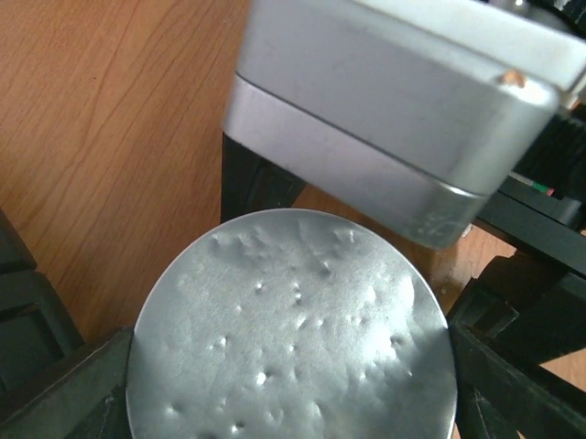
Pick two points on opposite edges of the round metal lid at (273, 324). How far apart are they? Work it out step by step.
Actual span ≈ 8.0 cm
Endpoints: (136, 324), (445, 324)
Span in the image = 445 − 136 = 309 px
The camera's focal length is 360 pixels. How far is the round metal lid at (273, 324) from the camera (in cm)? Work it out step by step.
Distance from the camera = focal length × actual span ÷ span in the image = 360 × 8.0 ÷ 309 = 9.3 cm
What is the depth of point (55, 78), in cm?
19.6
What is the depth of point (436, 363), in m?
0.08
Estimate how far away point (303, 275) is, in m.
0.10
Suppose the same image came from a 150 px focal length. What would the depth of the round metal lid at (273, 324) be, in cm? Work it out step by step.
Distance from the camera = focal length × actual span ÷ span in the image = 150 × 8.0 ÷ 309 = 3.9 cm
